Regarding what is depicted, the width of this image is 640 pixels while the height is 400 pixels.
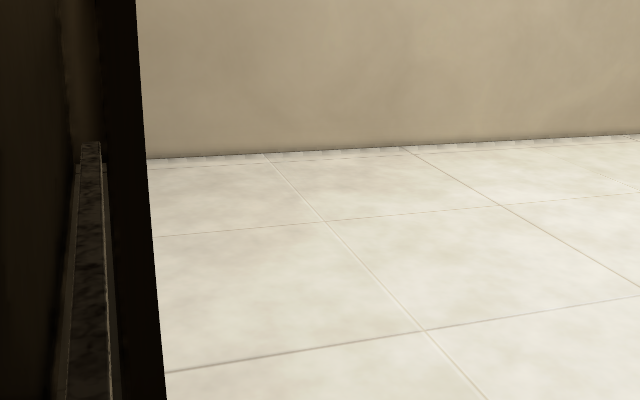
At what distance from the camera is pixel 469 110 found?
7.222ft

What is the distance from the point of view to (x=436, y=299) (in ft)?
3.704

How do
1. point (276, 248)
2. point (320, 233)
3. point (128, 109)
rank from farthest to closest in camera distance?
point (320, 233) → point (276, 248) → point (128, 109)

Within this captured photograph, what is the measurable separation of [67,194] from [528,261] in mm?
1075

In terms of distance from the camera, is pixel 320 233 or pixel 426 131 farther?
pixel 426 131

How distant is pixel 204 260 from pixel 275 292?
19.6 centimetres

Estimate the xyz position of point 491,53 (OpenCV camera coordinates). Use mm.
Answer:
(608, -519, 2151)

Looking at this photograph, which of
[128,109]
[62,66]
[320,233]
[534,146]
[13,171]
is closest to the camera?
[128,109]

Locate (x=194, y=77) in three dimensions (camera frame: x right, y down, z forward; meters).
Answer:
(-0.380, -0.371, 1.839)

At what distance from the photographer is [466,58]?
6.971 ft

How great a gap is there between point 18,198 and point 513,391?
2.329 ft

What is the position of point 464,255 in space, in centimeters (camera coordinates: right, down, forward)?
(31.4, 12.0, 131.8)

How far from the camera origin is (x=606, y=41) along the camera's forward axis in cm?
229.8

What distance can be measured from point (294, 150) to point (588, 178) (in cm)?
93.8

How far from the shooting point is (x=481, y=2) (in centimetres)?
207.1

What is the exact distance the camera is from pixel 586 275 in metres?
1.251

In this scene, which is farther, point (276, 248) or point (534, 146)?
point (534, 146)

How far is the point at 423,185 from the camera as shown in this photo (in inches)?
69.25

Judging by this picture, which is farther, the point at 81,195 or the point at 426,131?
the point at 426,131

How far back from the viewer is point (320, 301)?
1.104 meters

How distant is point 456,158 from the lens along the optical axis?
204.6 cm

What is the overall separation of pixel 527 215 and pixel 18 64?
4.040 feet

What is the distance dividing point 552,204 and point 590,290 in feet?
1.648
